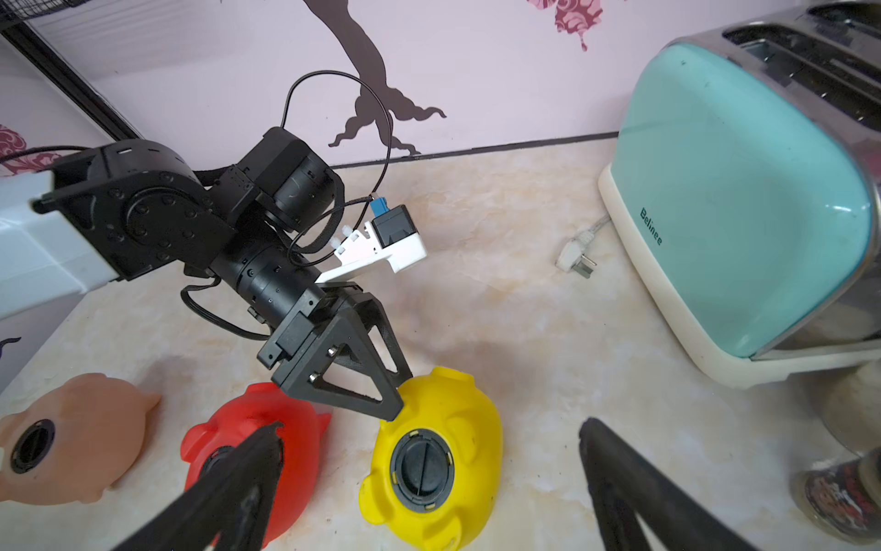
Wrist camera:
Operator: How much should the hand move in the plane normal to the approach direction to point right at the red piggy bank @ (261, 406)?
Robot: left 15.0 cm; down 14.0 cm
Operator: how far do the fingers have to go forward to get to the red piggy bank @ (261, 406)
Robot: approximately 12.9 cm
